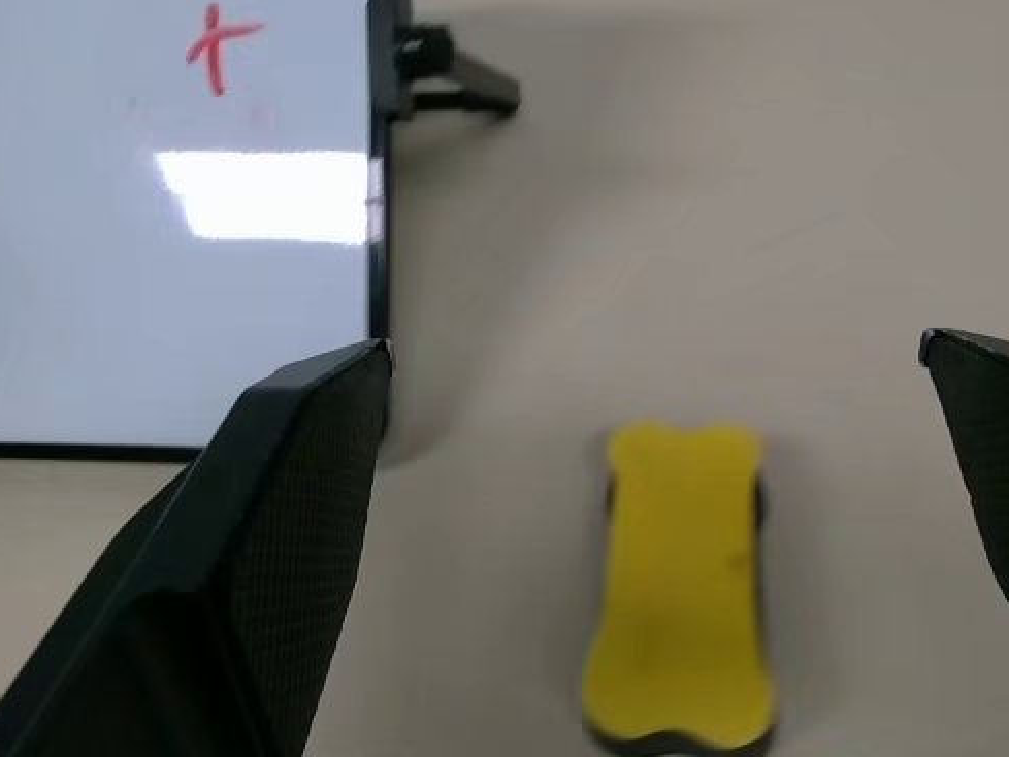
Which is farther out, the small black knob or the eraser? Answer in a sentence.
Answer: Between the small black knob and the eraser, the more distant from the lens is the small black knob.
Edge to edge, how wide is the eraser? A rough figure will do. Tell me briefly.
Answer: The estimated width of the eraser is 37 millimetres.
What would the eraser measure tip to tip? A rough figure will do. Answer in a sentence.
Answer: The true length of the eraser, not its pixel size, is 75 millimetres.
